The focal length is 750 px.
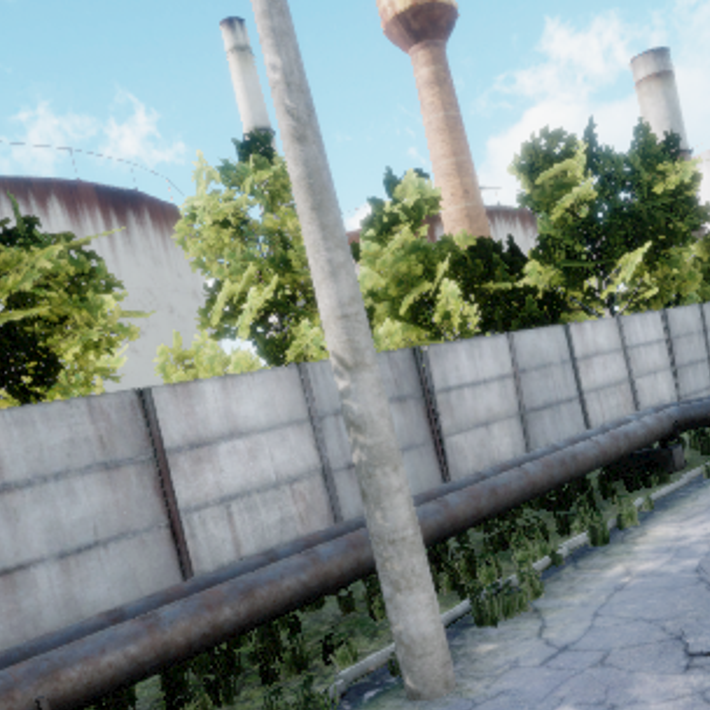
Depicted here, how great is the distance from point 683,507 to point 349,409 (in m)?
7.49

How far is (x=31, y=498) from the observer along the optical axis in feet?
31.1

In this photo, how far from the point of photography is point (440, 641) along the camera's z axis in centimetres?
665

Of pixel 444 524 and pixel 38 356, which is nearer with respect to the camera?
pixel 444 524

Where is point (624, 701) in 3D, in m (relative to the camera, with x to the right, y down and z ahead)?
(2.16, 2.78, 5.49)

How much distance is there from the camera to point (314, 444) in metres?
12.6

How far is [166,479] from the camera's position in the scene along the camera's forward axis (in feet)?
34.8

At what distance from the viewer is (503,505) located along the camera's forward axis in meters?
10.9

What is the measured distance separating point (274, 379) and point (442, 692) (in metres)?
6.74

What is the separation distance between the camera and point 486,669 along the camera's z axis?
6.93m

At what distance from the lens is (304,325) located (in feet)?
49.2

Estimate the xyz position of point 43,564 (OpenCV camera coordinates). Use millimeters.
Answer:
(-3753, 2607, 9391)

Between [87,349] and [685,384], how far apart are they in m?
17.6

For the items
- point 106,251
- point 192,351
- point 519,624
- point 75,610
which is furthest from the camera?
point 106,251

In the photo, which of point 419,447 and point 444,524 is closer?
point 444,524

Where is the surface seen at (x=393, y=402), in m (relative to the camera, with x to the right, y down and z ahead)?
(0.78, 0.96, 14.08)

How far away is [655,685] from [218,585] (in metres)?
4.52

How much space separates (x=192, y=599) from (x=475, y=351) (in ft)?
31.2

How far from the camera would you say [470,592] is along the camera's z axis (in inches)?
374

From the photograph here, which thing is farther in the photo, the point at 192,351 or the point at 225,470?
the point at 192,351

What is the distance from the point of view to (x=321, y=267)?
694cm

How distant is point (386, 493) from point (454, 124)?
71.3 metres

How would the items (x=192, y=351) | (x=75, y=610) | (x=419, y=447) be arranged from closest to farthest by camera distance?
(x=75, y=610) → (x=419, y=447) → (x=192, y=351)
